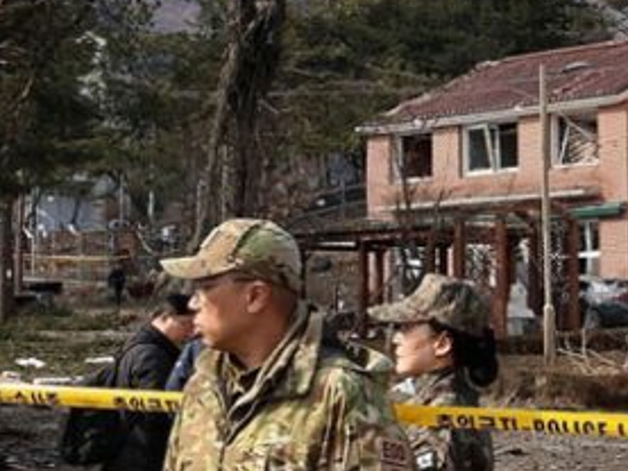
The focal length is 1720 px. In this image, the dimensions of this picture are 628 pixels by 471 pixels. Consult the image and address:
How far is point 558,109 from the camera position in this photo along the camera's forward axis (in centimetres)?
4188

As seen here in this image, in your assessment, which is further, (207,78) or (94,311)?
(94,311)

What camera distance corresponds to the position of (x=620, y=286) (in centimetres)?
3723

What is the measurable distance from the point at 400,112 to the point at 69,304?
12.9 meters

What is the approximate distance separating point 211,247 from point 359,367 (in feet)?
1.36

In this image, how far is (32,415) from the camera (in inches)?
673

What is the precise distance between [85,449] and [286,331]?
11.8 ft

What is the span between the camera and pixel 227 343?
12.3 feet

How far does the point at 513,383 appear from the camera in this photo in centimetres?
2155

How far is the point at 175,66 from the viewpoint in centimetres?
3691

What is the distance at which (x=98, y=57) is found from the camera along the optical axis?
1436 inches

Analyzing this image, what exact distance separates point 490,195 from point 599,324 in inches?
325

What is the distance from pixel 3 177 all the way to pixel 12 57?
10.1 ft

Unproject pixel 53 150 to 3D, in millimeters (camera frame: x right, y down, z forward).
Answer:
(-5420, -1779, 36093)

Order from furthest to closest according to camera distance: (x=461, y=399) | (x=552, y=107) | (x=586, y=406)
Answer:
(x=552, y=107), (x=586, y=406), (x=461, y=399)

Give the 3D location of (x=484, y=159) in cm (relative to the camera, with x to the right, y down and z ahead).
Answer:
(446, -199, 4502)

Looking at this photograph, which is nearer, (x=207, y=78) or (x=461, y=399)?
(x=461, y=399)

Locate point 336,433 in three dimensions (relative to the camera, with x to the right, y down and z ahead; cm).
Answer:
(5, 41, 358)

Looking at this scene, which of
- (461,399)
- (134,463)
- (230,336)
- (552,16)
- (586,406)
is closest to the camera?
(230,336)

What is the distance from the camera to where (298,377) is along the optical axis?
3.64 metres

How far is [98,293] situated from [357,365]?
55879 mm

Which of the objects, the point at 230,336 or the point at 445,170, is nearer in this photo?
the point at 230,336

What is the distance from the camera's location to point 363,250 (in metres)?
32.1
